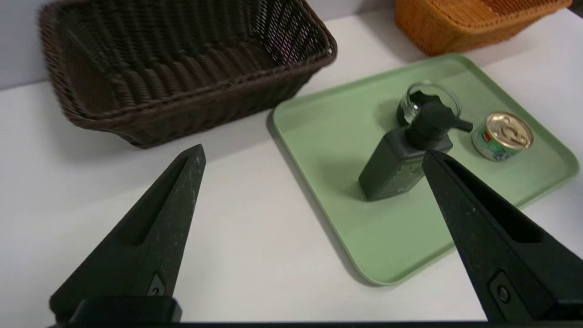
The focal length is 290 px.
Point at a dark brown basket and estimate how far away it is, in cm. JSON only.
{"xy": [166, 66], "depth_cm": 43.4}
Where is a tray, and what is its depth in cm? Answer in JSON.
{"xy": [333, 123], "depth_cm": 42.0}
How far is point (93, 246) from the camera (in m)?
0.301
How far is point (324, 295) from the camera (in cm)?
30.0
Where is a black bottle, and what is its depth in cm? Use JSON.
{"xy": [391, 174], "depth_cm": 29.7}
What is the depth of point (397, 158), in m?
0.278
